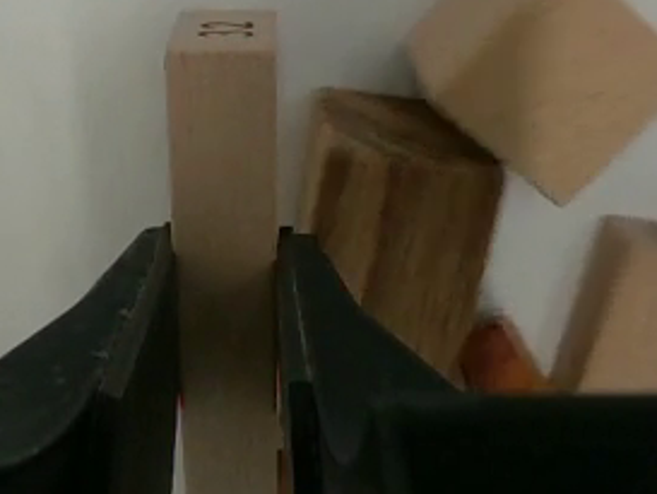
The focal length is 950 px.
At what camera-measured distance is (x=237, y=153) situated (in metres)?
0.118

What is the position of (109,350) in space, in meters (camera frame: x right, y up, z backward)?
(-0.022, -0.010, -0.096)

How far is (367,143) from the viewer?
0.148 metres

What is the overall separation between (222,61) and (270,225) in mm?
23

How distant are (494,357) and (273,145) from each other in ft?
0.269

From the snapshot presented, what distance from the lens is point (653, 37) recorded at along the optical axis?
0.465 ft

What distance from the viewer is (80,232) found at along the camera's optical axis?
18.1cm

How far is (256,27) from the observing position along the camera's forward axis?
124mm

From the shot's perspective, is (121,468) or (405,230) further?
(405,230)

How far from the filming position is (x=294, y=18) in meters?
0.163

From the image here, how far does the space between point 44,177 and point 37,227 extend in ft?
0.036

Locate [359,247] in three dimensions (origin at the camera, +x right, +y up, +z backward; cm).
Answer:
(0.5, 0.0, -15.3)

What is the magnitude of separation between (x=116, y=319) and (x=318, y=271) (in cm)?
3.0

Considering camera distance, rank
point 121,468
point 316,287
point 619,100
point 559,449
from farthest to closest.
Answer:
1. point 619,100
2. point 316,287
3. point 121,468
4. point 559,449

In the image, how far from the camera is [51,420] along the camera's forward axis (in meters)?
0.078

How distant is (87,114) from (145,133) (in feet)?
0.036

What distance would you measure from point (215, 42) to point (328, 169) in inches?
1.47

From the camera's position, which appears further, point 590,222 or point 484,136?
point 590,222

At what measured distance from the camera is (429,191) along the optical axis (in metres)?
0.149

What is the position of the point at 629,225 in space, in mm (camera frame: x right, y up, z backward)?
(58, 5, -186)

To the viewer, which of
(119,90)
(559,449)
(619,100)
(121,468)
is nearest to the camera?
(559,449)

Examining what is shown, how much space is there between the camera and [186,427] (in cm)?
13.6

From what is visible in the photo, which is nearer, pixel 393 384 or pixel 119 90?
pixel 393 384
